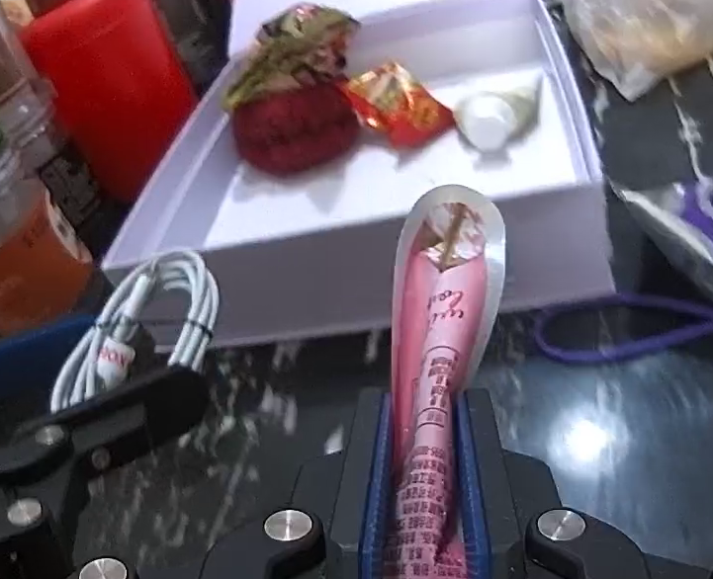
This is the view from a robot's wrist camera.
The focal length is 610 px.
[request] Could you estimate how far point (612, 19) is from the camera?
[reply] approx. 31.7 cm
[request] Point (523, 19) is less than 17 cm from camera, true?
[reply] nope
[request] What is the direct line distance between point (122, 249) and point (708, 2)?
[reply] approx. 35.5 cm
